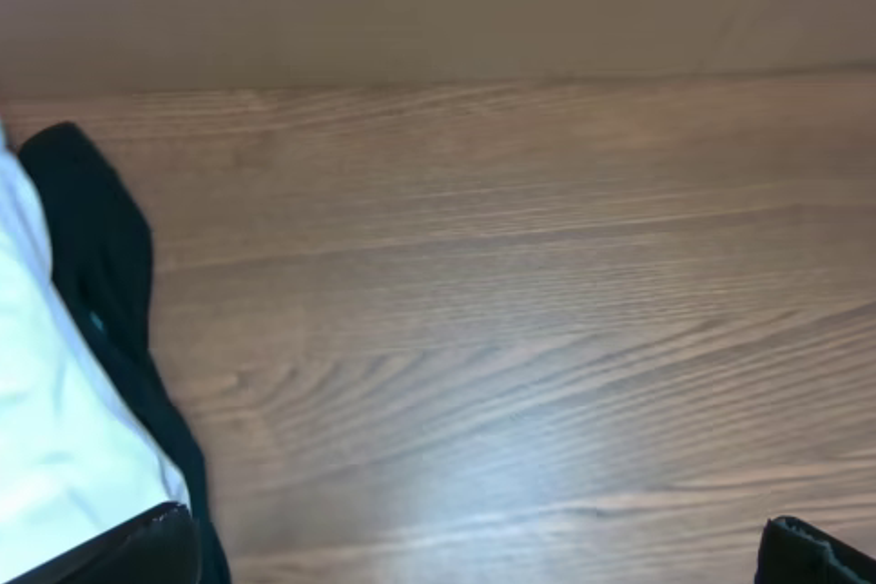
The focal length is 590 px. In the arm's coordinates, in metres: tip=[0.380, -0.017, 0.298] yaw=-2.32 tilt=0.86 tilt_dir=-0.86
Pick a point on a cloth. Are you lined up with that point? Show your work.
Cloth: at (35, 465)
Where the gripper would land if it went straight down: (416, 565)
Error right in the picture: about -0.213 m
Error up in the picture: about 0.047 m
Picture right, in the arm's axes = (cos(yaw), sin(yaw)) = (cos(-2.32), sin(-2.32)) = (-0.681, -0.732)
Picture up, in the arm's axes = (-sin(yaw), cos(yaw)) = (0.732, -0.681)
Move = error right * picture right + error up * picture up = -0.213 * (-0.681, -0.732) + 0.047 * (0.732, -0.681) = (0.179, 0.124) m
Goal = tip + move = (0.380, -0.017) + (0.179, 0.124) = (0.559, 0.107) m
Length of the move = sqrt(0.179^2 + 0.124^2) = 0.218 m
Lined up (within 0.02 m)? 0.218 >= 0.02, so no
